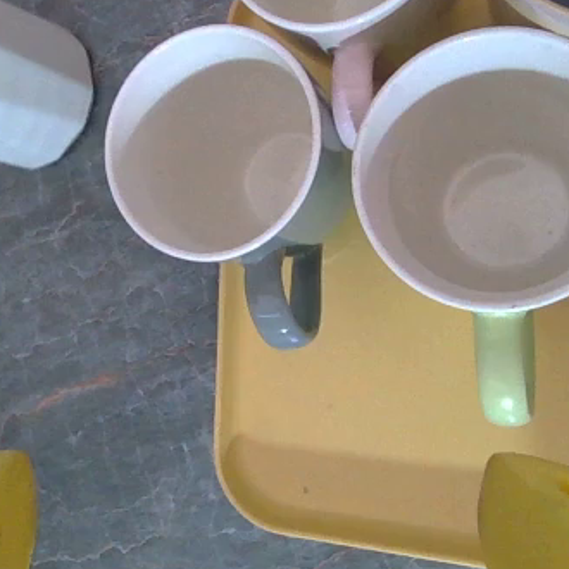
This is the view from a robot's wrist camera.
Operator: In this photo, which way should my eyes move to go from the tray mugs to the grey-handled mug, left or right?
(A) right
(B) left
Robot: (B) left
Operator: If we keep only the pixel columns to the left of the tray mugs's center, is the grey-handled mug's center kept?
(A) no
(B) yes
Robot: (B) yes
